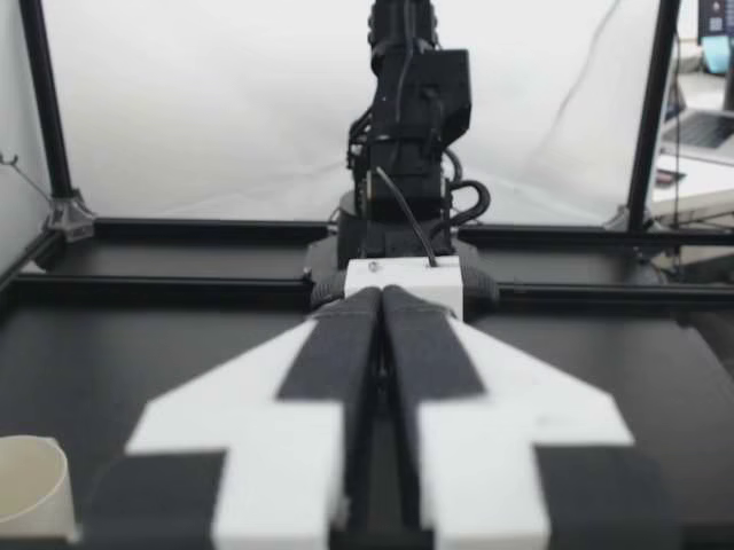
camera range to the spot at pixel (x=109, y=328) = 662 mm
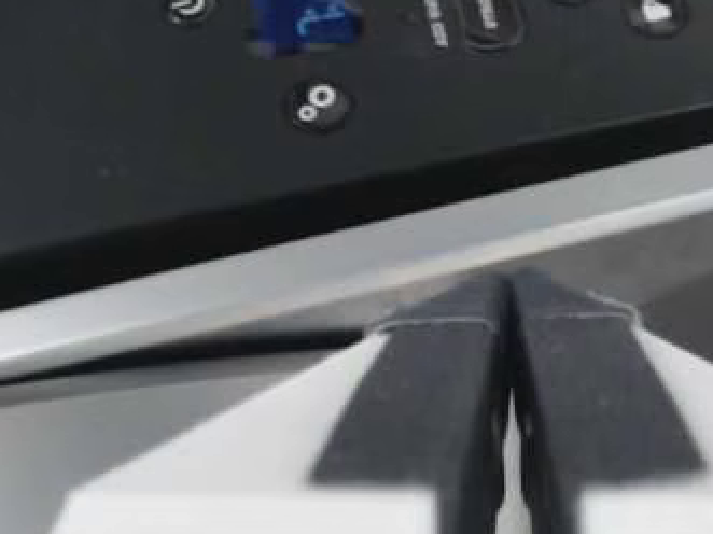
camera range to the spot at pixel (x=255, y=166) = 217 mm
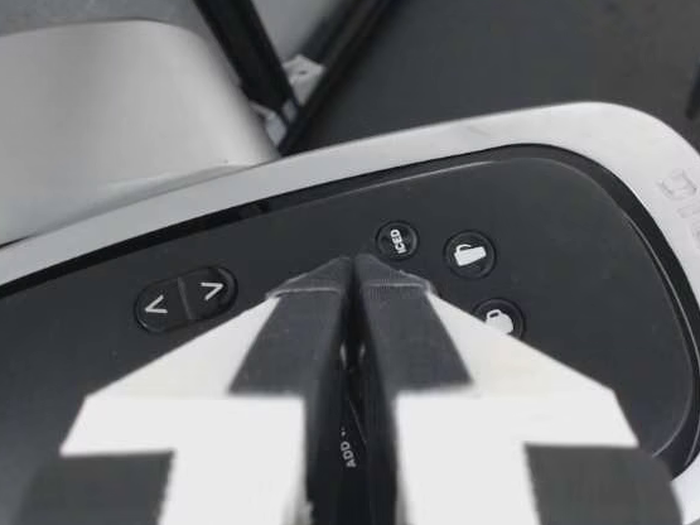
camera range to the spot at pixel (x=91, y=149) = 181 mm
